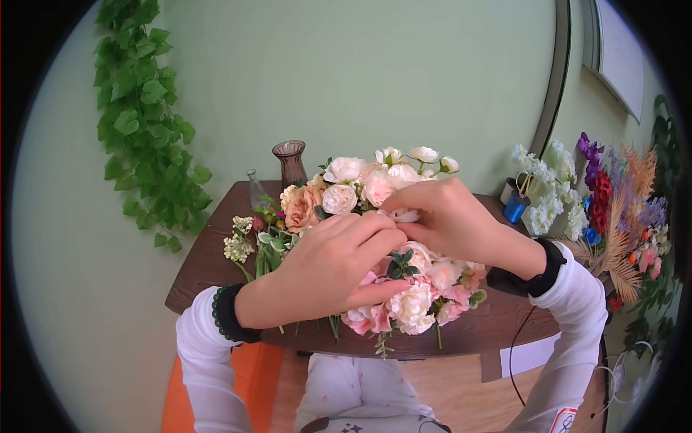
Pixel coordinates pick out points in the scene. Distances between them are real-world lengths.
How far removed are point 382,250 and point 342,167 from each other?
0.358ft

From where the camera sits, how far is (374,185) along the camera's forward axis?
0.790 feet

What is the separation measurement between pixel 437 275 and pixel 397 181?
0.364 ft

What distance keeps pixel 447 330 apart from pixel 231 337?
0.441 m

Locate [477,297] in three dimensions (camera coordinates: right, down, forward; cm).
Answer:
(18.0, 10.0, 26.4)

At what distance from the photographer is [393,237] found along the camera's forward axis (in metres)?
0.179

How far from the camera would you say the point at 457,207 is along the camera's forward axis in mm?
164

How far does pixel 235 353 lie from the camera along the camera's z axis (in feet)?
2.281

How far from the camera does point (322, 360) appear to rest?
54.6cm

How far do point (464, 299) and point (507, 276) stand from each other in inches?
2.57

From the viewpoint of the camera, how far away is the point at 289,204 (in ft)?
0.916

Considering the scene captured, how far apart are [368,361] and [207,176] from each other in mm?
781

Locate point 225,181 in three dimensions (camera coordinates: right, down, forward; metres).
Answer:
(-0.542, -0.198, 0.840)

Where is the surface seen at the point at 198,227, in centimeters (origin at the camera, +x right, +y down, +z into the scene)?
(-57.1, 0.3, 69.0)

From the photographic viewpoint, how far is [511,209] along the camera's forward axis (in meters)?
0.661

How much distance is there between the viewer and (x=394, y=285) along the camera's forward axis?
180mm

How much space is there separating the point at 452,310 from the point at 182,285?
2.161ft

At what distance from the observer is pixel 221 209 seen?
733 mm
